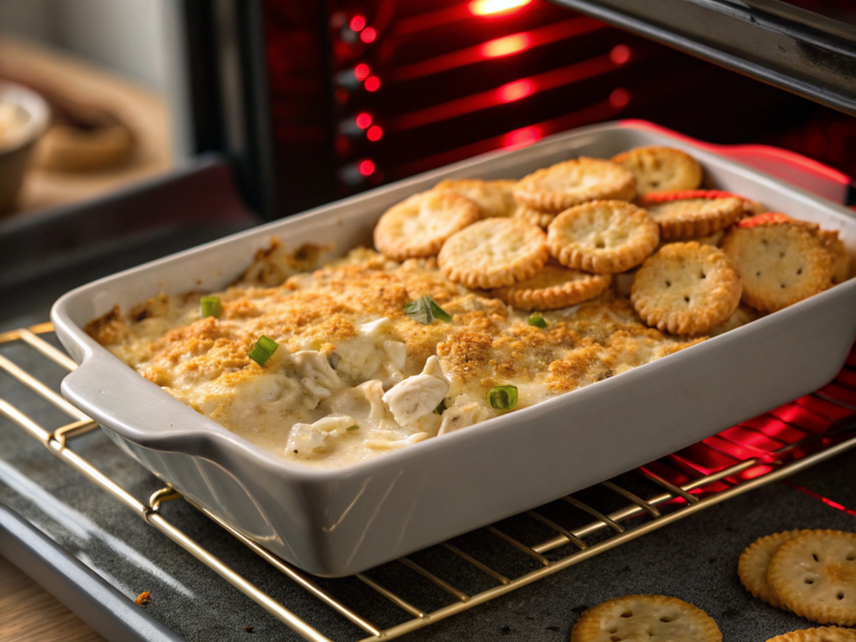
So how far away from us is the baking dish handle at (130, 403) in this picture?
57.8 centimeters.
